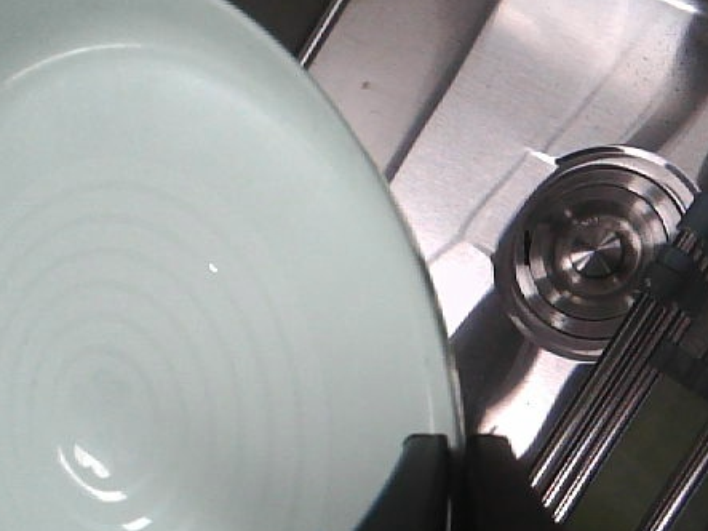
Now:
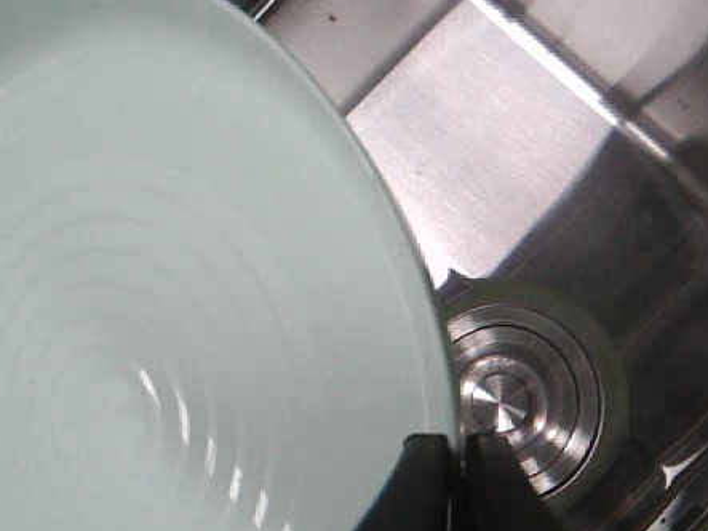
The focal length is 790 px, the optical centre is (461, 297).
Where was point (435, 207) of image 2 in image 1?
[508, 111]
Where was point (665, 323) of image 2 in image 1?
out of view
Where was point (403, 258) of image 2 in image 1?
moved
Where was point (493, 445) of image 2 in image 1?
on the gripper
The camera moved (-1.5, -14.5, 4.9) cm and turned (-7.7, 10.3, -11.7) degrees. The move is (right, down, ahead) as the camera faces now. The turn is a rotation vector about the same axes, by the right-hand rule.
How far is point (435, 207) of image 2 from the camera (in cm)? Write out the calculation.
Match in image 1: (508, 111)
Lens distortion: small
Without the rotation = (508, 111) rotated by (7.7, -10.3, 11.7) degrees = (415, -6)
Shift in y = -6 - 207 = -213 px
Pixels from centre = -6 - 297 = -303 px
Depth = (focal length × move down - pixels from centre × move ahead) / shift = (790 × (-14.5) - (-303) × 4.9) / (-213) = (-11455 - (-1484.7)) / (-213) = -9970.3 / (-213) = 46.8 cm
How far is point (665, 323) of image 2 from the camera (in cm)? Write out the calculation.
Match in image 1: out of view, so can't triangulate
Depth by eye ≈ 43.0 cm
